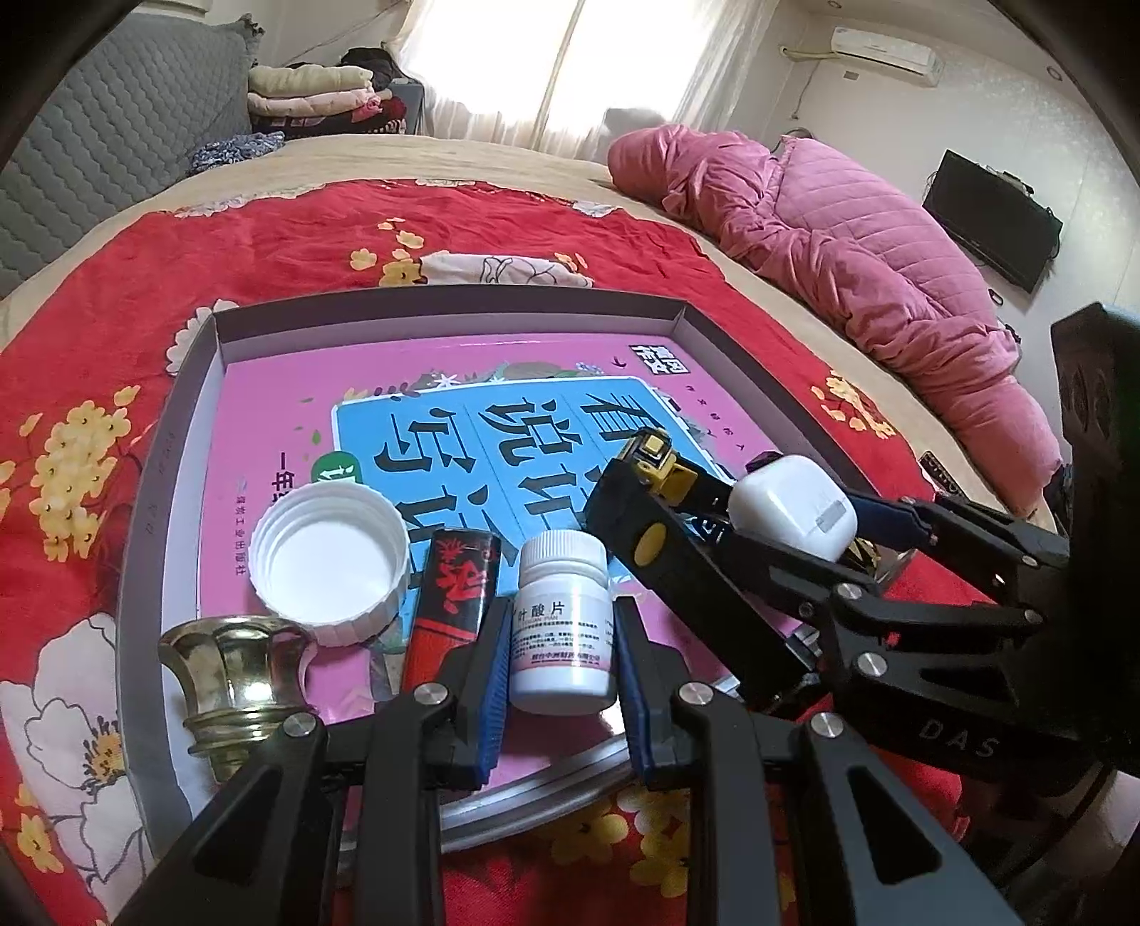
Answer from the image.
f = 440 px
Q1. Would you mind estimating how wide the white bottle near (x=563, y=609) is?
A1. 2.5 cm

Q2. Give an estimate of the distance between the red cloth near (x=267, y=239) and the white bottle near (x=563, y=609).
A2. 41.6 cm

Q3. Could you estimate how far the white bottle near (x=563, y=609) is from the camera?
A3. 10.5 cm

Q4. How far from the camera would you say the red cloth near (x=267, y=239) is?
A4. 27.8 cm

